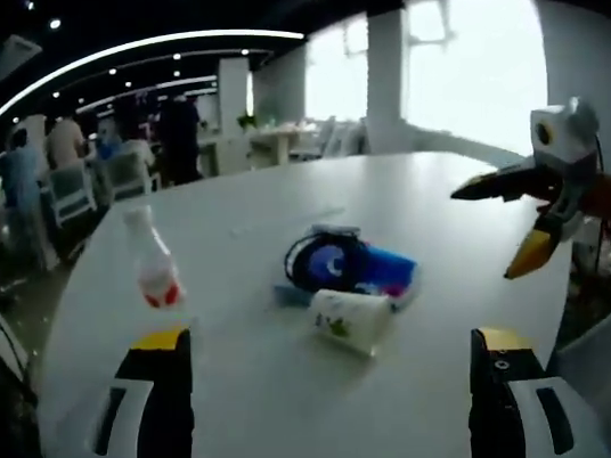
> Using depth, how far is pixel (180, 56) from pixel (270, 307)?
approximately 560 cm
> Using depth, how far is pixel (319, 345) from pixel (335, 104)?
approximately 400 cm
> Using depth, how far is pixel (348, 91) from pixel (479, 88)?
approximately 209 cm
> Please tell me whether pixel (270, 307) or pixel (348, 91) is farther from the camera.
pixel (348, 91)
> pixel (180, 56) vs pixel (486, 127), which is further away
pixel (180, 56)
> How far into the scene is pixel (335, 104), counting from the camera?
approximately 358 cm
